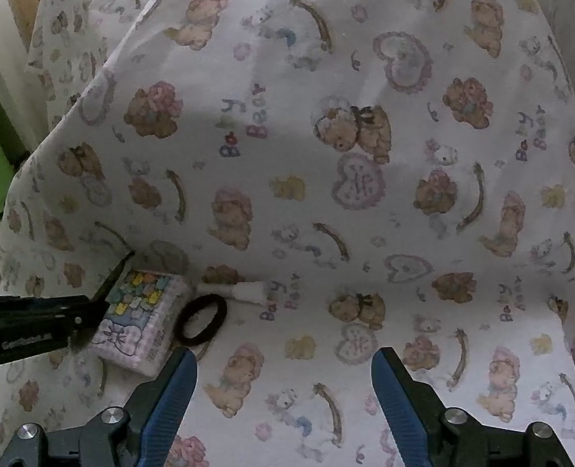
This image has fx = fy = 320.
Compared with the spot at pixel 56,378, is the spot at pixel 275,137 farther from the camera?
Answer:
No.
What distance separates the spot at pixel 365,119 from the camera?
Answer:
It's roughly 14.3cm from the lens.
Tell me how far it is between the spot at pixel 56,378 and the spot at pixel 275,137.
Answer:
approx 25.0cm
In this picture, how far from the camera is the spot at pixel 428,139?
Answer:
The spot at pixel 428,139 sits about 14.6cm away.
